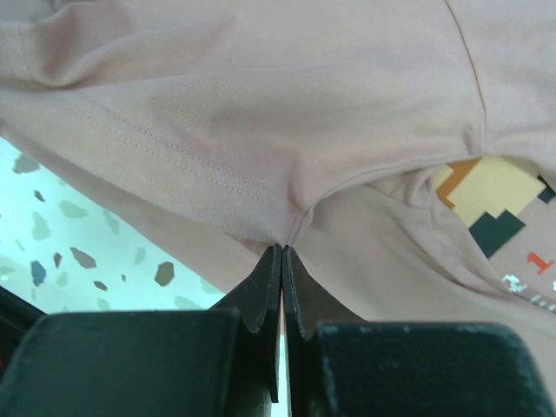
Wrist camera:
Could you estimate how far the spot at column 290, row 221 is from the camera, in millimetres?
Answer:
164
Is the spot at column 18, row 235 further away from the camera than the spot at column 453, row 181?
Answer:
Yes.
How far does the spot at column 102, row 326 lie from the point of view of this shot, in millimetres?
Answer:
33
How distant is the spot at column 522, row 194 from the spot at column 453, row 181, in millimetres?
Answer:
36
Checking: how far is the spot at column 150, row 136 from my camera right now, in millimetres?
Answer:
162
